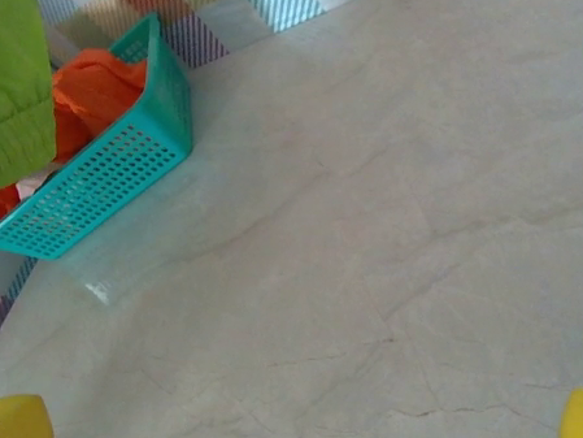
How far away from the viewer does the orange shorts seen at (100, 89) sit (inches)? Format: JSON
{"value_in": 25.8}
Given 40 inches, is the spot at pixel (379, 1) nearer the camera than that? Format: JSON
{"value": true}
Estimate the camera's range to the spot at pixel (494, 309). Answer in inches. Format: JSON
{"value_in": 12.0}
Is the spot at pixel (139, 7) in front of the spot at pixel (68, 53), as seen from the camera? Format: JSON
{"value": true}
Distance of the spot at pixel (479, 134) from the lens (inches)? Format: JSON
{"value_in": 15.2}
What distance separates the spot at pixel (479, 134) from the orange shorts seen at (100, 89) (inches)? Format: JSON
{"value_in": 19.0}
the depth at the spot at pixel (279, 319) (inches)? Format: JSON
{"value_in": 16.0}
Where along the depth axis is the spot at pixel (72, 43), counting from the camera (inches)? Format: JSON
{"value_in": 33.1}
